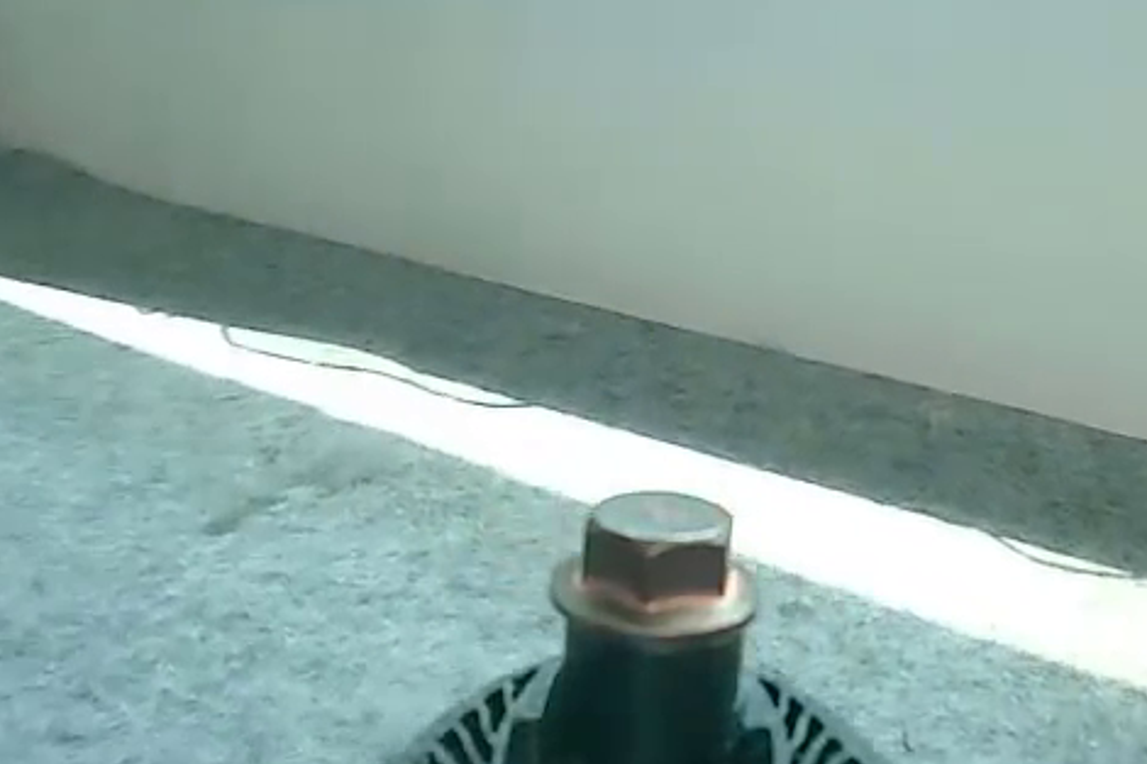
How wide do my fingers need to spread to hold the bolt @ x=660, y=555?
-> 1.4 centimetres
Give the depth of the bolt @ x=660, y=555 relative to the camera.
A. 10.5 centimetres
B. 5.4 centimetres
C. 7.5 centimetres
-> A.
